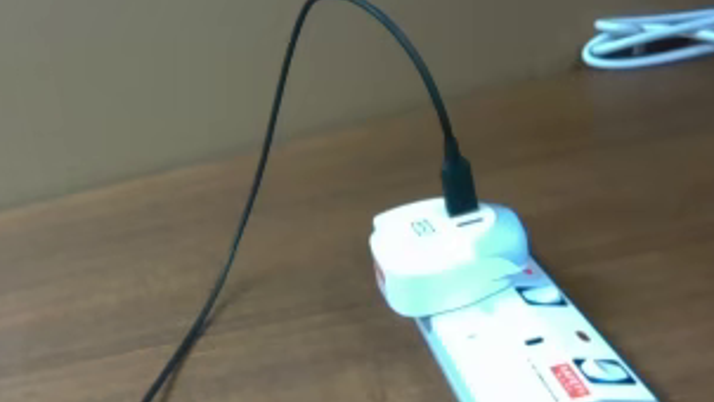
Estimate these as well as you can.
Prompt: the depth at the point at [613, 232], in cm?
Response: 44.8 centimeters

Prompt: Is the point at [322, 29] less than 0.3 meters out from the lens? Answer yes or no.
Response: no

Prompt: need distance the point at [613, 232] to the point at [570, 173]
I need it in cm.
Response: 7.0 centimeters

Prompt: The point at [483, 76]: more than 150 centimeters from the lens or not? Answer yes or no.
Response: no

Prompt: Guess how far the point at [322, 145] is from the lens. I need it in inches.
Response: 23.8 inches

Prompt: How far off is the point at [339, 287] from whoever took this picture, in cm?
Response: 44.3 centimeters

